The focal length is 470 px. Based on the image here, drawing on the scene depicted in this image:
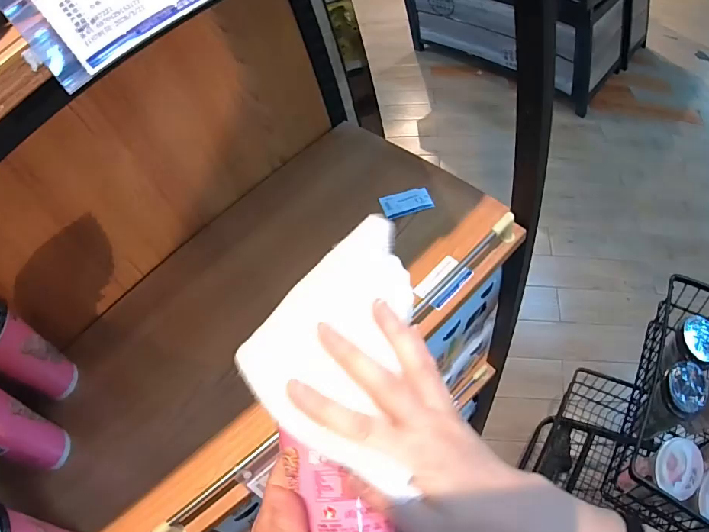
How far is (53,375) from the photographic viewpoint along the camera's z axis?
49.9 centimetres

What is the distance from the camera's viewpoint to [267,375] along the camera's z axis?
23.6 centimetres

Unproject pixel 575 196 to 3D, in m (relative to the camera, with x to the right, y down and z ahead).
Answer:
(1.183, -0.397, 2.288)

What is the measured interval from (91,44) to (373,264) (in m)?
0.190

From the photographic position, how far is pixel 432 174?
0.647 m

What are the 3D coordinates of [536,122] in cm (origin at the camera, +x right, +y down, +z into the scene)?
(19.2, -15.0, 44.5)

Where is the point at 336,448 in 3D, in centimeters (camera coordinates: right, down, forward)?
(-0.7, 8.8, 21.7)

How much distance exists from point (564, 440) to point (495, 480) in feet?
4.403

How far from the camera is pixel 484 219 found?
58.6 centimetres

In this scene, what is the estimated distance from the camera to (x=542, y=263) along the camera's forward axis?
2015 millimetres

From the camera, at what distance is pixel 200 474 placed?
1.458 feet

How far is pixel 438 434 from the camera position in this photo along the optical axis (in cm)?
24.1

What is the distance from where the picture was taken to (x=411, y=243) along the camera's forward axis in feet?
1.926

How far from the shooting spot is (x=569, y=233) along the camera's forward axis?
6.874 ft
